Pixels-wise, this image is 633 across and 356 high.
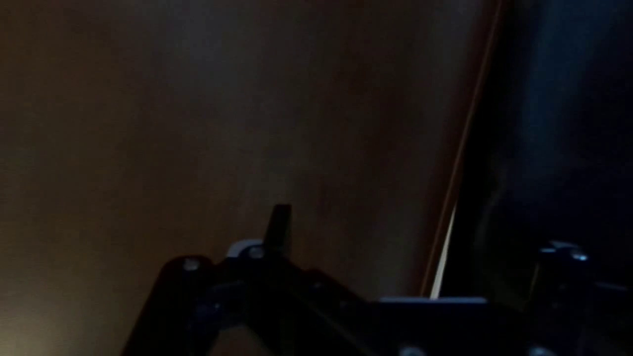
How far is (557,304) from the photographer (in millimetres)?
86

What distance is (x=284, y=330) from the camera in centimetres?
9.8

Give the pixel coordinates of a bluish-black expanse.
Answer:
[564, 124]

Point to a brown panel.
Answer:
[198, 124]

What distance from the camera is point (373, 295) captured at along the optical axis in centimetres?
21.1

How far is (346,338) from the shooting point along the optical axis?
7.5 cm

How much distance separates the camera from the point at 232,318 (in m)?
0.113

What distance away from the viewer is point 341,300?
86 millimetres
